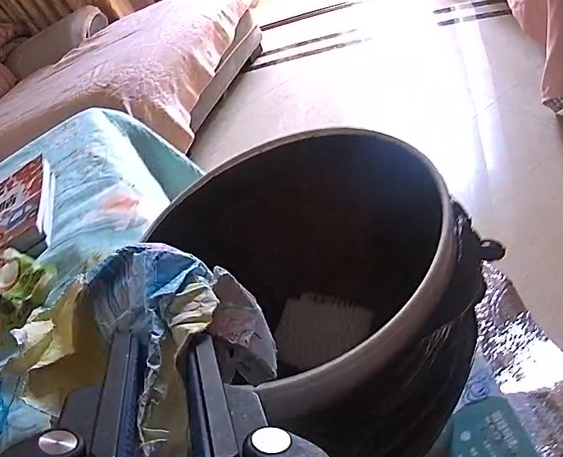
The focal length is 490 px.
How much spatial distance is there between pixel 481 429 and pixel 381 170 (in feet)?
0.78

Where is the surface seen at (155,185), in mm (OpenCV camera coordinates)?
(-146, -51, 554)

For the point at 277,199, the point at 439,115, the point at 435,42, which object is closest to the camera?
the point at 277,199

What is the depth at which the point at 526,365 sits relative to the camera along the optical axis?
17.62 inches

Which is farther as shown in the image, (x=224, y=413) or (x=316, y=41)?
(x=316, y=41)

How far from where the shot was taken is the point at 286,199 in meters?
0.36

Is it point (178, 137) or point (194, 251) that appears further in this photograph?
point (178, 137)

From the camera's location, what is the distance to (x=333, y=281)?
1.254ft

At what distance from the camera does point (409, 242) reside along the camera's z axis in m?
0.32

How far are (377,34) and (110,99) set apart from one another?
1053 millimetres

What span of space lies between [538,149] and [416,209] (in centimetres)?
85.0

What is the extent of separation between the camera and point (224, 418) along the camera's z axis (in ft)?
0.28

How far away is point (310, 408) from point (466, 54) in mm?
1453

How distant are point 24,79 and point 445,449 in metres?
2.57

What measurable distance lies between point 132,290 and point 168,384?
0.03m

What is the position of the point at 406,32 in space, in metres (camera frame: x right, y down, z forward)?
(0.497, -0.707, 1.669)

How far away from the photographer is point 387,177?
0.31 meters

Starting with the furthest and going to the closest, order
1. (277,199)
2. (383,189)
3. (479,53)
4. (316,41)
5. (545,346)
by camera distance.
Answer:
(316,41) → (479,53) → (545,346) → (277,199) → (383,189)

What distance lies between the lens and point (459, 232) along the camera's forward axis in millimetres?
237

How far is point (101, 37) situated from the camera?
6.314 ft

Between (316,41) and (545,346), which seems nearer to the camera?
(545,346)

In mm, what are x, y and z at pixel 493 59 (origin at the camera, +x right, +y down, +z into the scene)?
(660, -482, 1300)

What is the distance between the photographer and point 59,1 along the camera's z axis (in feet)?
7.38
